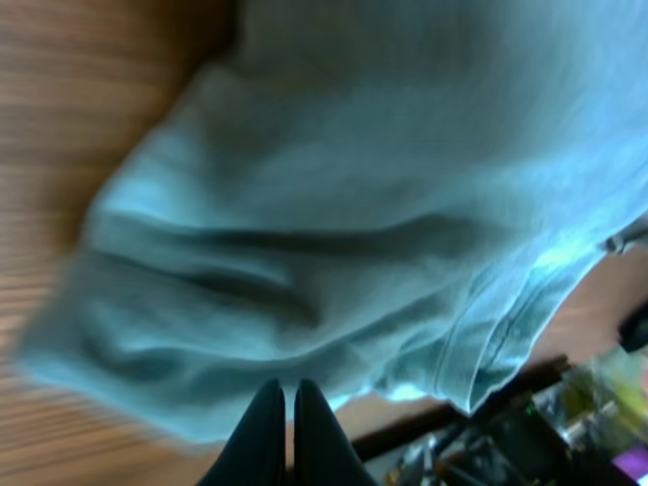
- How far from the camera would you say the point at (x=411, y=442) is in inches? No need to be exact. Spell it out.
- sixteen inches
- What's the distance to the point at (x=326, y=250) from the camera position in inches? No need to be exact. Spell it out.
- five inches
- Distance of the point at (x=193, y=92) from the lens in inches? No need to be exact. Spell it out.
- four inches
